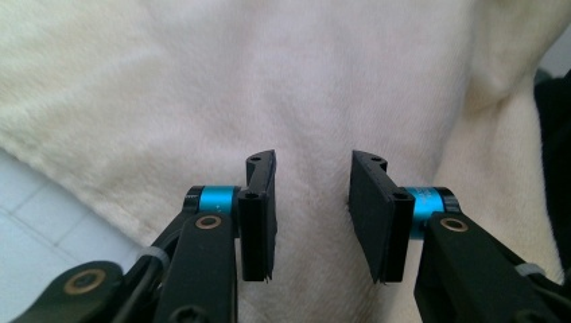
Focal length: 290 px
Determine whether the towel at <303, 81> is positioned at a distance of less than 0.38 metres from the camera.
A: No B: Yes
B: Yes
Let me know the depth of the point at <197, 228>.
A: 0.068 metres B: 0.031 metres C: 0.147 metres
A: 0.068 metres
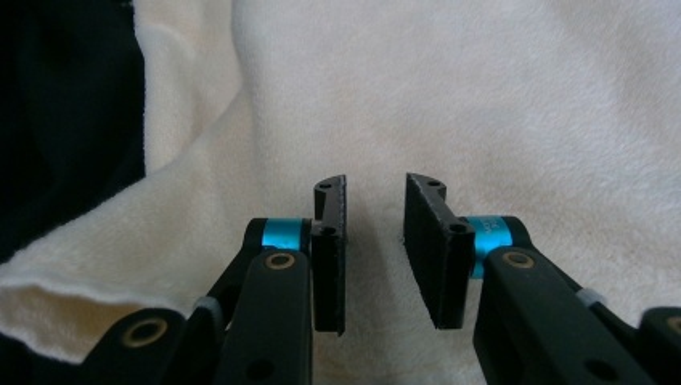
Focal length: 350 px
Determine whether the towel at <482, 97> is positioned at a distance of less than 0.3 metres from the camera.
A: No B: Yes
B: Yes
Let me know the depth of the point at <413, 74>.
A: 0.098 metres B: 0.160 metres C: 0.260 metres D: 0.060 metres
B: 0.160 metres
